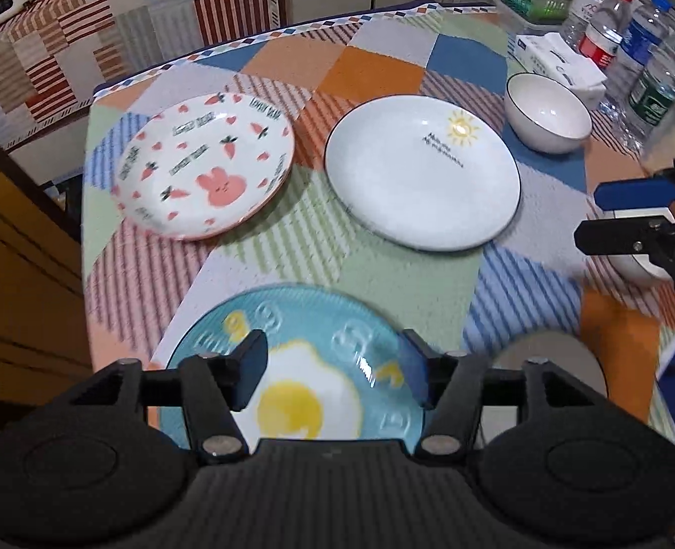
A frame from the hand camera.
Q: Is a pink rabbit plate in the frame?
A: yep
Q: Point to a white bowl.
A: (x=547, y=112)
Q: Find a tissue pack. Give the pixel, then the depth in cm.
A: (x=559, y=62), 41 centimeters
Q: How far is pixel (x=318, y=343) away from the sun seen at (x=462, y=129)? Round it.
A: approx. 28 centimeters
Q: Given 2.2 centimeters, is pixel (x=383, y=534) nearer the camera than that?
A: nope
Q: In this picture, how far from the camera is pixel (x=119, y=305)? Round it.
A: approx. 31 centimeters
